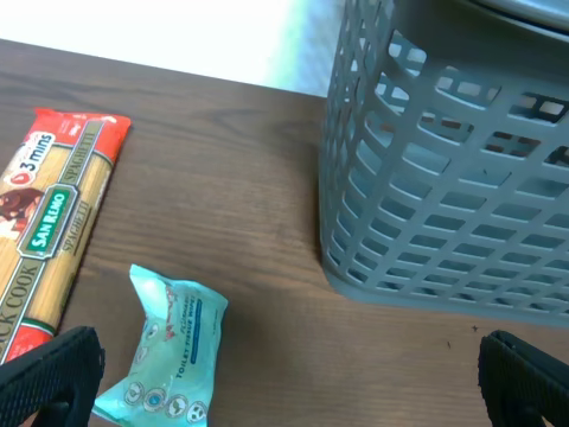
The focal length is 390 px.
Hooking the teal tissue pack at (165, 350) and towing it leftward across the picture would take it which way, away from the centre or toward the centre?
away from the centre

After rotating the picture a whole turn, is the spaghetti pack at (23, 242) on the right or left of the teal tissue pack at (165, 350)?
left

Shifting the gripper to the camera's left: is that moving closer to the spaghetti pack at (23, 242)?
yes

